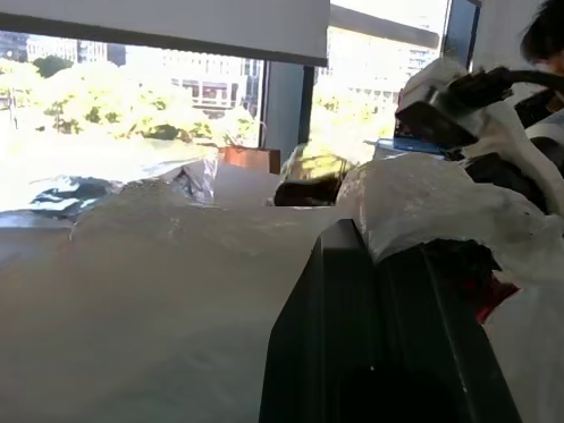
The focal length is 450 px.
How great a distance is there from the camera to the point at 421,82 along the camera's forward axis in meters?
0.207

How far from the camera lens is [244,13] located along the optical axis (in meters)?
0.869

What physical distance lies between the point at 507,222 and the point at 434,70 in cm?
13.6

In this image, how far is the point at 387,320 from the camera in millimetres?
64

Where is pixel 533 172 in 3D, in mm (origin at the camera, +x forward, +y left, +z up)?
(199, -115, 18)

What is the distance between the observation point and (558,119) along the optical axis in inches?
10.18

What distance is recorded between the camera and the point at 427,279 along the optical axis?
0.069 metres

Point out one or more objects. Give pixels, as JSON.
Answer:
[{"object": "white film", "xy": [437, 204]}]

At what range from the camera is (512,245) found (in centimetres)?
9.4

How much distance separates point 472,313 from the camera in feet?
0.214

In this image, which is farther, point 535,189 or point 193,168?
point 193,168

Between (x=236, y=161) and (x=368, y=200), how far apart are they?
0.885 meters

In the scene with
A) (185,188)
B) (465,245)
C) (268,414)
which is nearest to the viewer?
(268,414)

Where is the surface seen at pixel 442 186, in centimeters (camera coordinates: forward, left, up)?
(8.9, -3.2, 0.5)

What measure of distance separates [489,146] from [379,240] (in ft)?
0.530

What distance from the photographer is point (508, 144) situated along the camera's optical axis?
0.671 feet

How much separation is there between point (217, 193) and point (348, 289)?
0.650 meters

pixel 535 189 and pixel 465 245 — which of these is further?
pixel 535 189
